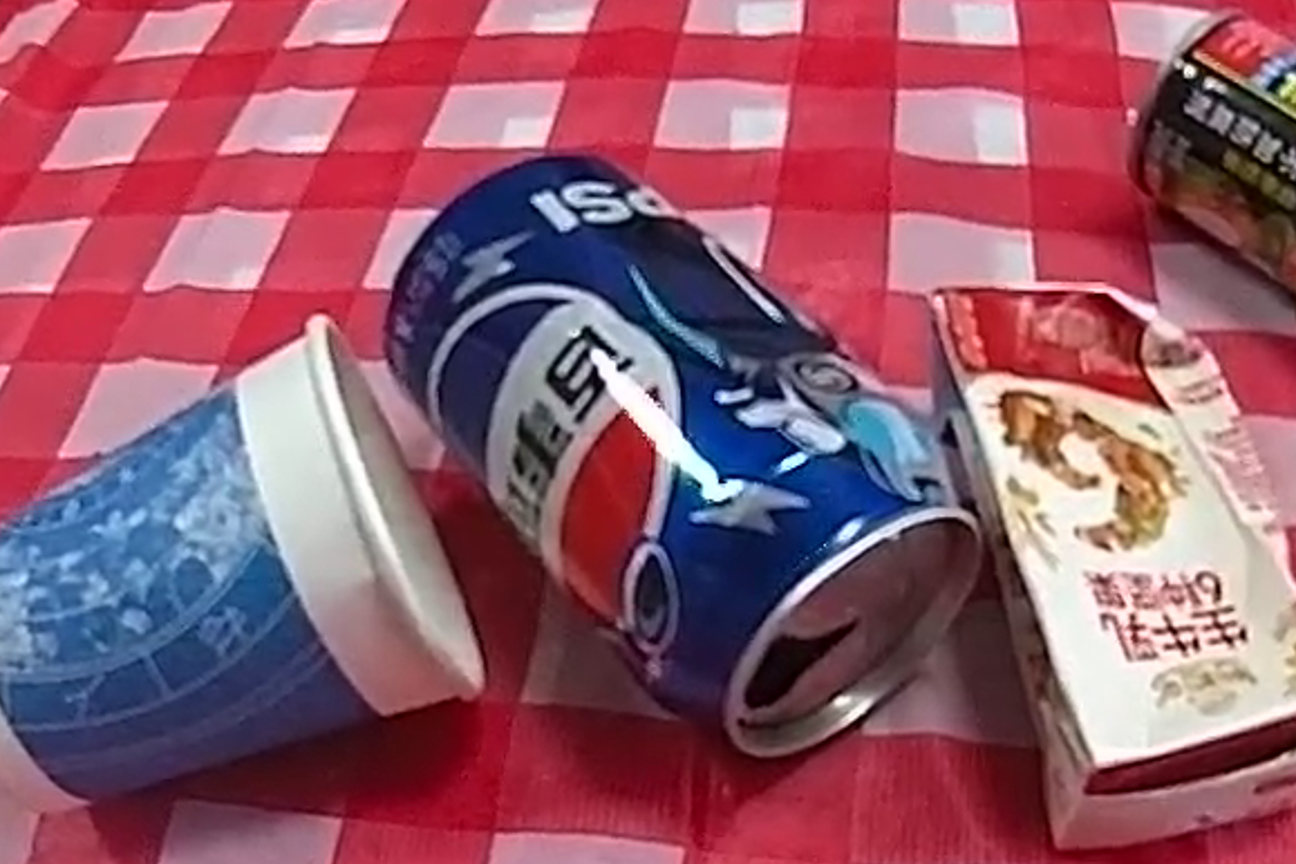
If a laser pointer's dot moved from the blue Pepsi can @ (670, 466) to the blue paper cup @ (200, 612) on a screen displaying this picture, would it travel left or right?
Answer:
left
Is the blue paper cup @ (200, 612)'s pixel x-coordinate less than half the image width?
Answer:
yes
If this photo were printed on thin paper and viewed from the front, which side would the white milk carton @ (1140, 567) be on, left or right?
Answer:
right
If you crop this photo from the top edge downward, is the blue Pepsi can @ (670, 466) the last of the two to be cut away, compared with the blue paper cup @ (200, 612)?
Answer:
no
